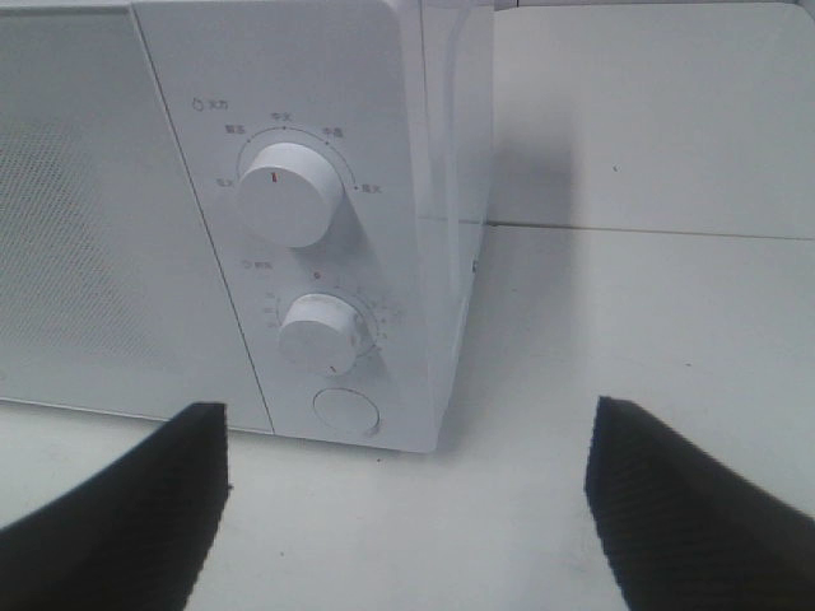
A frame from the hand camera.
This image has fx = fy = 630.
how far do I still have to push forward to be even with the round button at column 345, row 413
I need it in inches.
roughly 7.4 in
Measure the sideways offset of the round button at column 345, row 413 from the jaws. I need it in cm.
2.9 cm left
